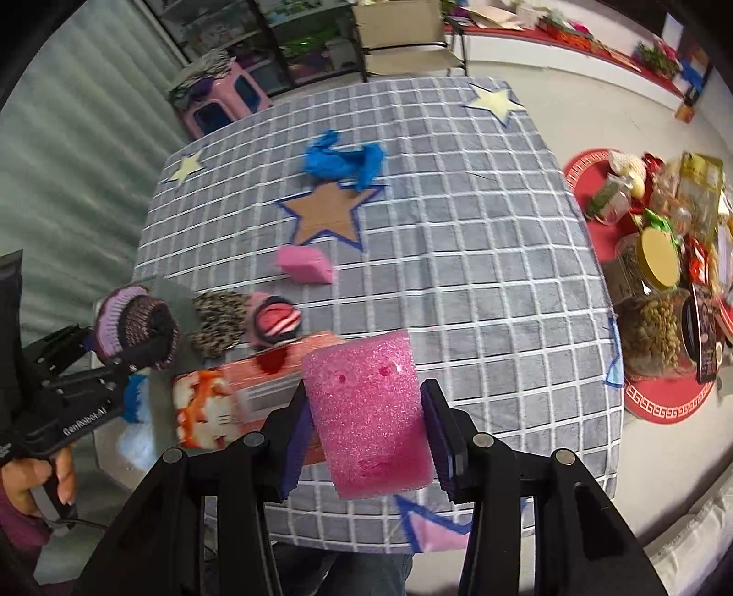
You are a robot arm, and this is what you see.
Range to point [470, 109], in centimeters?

35.8cm

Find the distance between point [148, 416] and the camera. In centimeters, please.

26.8cm

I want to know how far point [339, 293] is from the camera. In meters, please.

0.326m

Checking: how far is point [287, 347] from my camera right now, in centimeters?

16.5cm

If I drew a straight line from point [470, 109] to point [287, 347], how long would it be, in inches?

18.2in

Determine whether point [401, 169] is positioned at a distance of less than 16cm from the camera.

no

